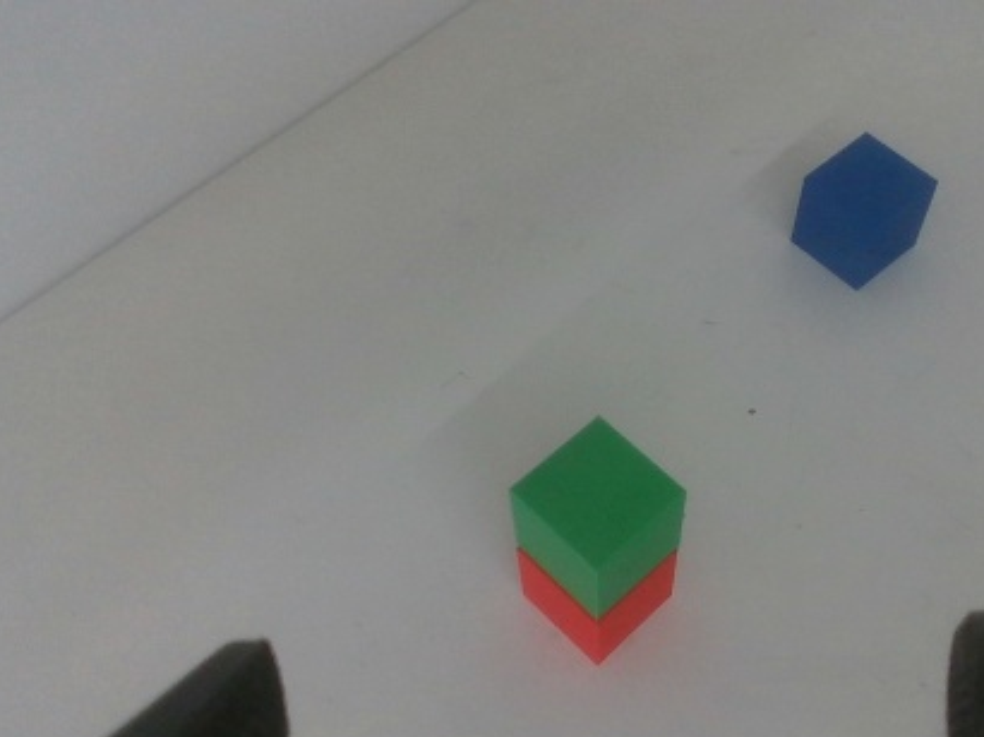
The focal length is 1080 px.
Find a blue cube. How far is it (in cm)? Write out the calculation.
Position in the image: (865, 202)
Opposite edges: (823, 262), (898, 157)
Apparent size = √((898 − 823)² + (262 − 157)²) = 129 px
Real size ≈ 6.8 cm
Depth = focal length × real size / apparent size = 1080 × 6.8 / 129 = 56.9 cm
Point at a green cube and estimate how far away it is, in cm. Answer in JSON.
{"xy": [598, 505], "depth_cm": 41.1}
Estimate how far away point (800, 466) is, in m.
0.554
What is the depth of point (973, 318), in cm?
60.2
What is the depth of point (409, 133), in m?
0.688
